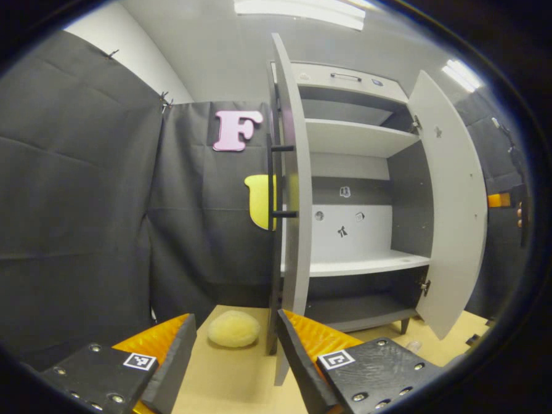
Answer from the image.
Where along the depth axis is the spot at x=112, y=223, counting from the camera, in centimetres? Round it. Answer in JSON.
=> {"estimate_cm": 60}
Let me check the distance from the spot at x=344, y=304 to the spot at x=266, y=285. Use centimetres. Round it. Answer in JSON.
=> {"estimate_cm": 43}
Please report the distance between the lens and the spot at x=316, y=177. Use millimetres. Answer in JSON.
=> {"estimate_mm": 765}
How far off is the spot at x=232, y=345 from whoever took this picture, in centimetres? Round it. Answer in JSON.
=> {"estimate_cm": 52}
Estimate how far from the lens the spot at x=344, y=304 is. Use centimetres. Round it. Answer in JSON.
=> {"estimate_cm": 61}
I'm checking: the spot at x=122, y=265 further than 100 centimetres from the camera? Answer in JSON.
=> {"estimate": false}
